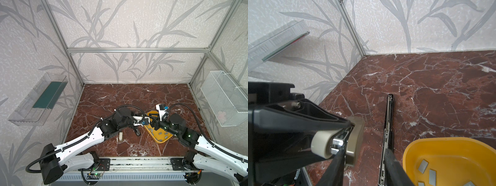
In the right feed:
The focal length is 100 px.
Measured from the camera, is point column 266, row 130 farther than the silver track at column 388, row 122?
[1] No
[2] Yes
1
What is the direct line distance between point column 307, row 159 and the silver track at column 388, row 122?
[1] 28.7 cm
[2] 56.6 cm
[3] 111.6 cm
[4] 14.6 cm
1
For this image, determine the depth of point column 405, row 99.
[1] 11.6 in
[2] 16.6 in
2
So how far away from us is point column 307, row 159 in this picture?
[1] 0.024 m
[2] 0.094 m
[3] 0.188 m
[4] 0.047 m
2
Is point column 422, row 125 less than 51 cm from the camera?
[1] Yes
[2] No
1
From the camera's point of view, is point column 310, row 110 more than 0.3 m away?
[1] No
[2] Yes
1
